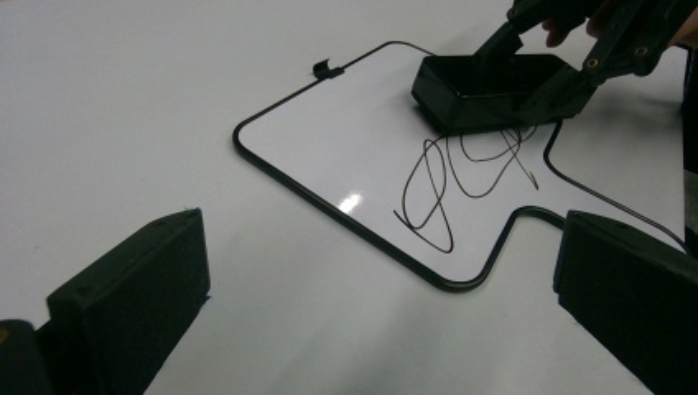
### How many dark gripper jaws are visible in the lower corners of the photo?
There are two dark gripper jaws in the lower corners.

### Say which is more distant from the camera: the scribble at (442, 178) or the surface at (119, 32). Use a full sentence.
From the camera's viewpoint, the farther of the scribble at (442, 178) and the surface at (119, 32) is the surface at (119, 32).

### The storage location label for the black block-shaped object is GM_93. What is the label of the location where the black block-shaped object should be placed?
The black block-shaped object should be placed at the location labelled GM_93.

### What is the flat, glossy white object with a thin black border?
It is a whiteboard.

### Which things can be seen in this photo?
The photo shows a whiteboard with dark scribbled lines, a black block-shaped object held by a black gripper, a pale surface, part of a hand and two dark gripper jaws in the foreground.

### How distant is the whiteboard at (330, 139) from the scribble at (442, 178)? I need it in cm. Use a full sentence.
In the real scene, the scribble at (442, 178) and the whiteboard at (330, 139) are separated by 7.1 centimeters, point to point.

